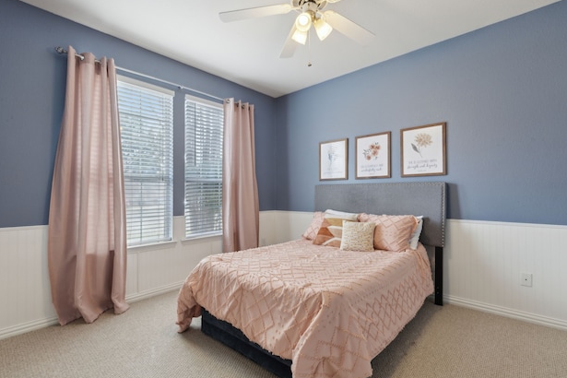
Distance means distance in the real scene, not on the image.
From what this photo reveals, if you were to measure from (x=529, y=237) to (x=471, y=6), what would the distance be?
201cm

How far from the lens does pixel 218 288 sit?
78.8 inches

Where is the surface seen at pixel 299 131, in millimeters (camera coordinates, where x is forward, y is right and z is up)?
(4171, 230, 853)

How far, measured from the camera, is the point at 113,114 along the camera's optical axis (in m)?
2.63

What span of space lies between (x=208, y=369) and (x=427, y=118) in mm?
3027

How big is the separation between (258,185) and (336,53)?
2045 mm

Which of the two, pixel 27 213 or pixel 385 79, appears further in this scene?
pixel 385 79

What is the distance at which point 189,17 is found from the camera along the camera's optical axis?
2.46 metres

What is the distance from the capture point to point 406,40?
283cm

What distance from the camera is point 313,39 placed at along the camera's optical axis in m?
2.82

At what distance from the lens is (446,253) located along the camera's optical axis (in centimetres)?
287

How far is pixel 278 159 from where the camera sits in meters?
4.45

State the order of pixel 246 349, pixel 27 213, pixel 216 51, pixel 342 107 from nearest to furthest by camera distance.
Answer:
pixel 246 349, pixel 27 213, pixel 216 51, pixel 342 107

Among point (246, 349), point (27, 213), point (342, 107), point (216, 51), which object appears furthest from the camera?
point (342, 107)

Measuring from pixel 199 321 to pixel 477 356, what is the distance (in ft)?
6.92

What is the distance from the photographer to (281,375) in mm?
1632

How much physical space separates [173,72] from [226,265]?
238 cm

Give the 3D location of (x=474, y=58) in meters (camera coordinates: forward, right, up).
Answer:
(2.72, 1.83, 1.25)

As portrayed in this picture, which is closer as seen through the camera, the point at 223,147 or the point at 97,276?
the point at 97,276

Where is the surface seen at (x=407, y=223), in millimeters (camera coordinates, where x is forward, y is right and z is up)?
(2763, 1210, -340)

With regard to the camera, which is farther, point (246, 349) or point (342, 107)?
point (342, 107)

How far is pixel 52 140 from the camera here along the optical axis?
7.84 ft

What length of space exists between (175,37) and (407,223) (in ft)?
9.59
